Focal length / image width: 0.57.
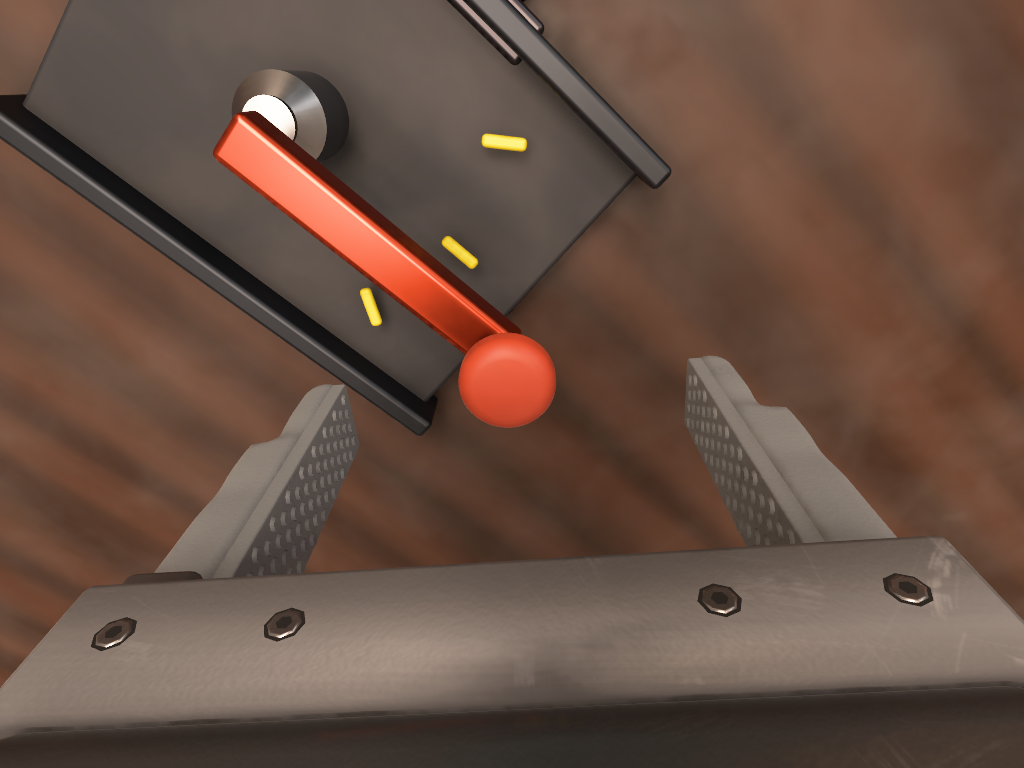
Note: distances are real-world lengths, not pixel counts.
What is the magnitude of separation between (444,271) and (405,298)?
12 mm

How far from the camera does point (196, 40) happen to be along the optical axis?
177mm

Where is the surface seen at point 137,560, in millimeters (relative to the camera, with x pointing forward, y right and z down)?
(283, -178, 84)

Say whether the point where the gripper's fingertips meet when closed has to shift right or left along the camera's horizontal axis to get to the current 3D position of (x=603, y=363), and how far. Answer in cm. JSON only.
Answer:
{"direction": "right", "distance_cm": 3.4}

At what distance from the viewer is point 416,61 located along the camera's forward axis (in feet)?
0.59

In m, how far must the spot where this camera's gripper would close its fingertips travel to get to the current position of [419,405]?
0.07

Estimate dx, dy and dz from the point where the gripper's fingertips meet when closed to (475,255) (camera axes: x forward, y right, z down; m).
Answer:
(0.041, -0.014, -0.049)

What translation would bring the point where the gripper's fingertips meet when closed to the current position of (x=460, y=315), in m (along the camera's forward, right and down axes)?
(-0.012, -0.014, -0.023)

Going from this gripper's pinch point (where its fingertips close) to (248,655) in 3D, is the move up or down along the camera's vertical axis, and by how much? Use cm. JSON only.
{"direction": "down", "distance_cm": 2.5}

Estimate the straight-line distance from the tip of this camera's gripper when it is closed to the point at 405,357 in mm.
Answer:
74

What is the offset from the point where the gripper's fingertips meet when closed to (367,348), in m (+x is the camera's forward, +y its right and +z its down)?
(0.058, -0.055, -0.018)

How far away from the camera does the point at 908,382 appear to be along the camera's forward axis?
0.23 m

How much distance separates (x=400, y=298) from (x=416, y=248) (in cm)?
1.3

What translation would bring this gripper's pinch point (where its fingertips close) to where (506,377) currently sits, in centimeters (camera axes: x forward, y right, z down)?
(-2.2, -0.3, -0.7)

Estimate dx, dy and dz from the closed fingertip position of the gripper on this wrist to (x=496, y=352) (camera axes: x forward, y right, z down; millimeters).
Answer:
(-25, -5, -13)

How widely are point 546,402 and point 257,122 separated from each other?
0.301 ft

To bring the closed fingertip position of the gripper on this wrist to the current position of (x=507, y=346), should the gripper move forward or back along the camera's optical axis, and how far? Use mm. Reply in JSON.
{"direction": "back", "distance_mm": 25}

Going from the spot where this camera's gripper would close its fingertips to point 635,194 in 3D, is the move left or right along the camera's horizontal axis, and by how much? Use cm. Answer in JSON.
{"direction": "right", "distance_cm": 4.1}

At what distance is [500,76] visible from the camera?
0.18 metres

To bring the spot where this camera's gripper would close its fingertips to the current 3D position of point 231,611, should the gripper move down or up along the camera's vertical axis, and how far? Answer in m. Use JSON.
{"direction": "down", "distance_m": 0.022}
